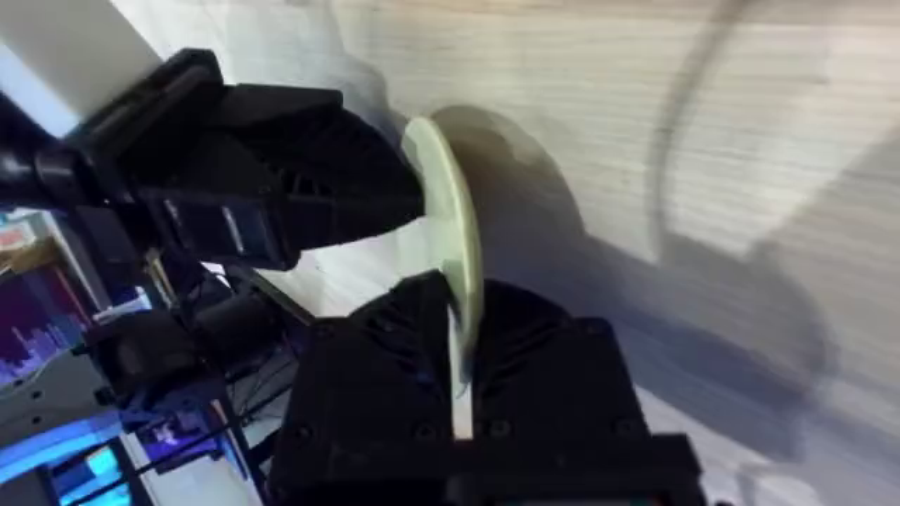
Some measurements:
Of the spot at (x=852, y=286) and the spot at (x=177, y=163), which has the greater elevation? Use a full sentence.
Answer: Of the spot at (x=852, y=286) and the spot at (x=177, y=163), the spot at (x=177, y=163) is higher.
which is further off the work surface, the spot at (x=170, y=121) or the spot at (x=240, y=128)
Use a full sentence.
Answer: The one that's higher is the spot at (x=170, y=121).
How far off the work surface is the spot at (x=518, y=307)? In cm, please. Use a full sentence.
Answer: Relative to the work surface, the height of the spot at (x=518, y=307) is 6.1cm.
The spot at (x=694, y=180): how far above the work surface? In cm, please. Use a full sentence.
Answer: Measured up from the work surface, the spot at (x=694, y=180) is at 0.0cm.
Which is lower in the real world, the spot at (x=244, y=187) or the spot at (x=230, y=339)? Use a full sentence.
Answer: The one that's lower is the spot at (x=230, y=339).
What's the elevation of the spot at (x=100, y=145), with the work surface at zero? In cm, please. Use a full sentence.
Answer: Relative to the work surface, the height of the spot at (x=100, y=145) is 11.3cm.
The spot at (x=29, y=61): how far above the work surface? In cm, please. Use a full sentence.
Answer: The spot at (x=29, y=61) is 11.9cm above the work surface.
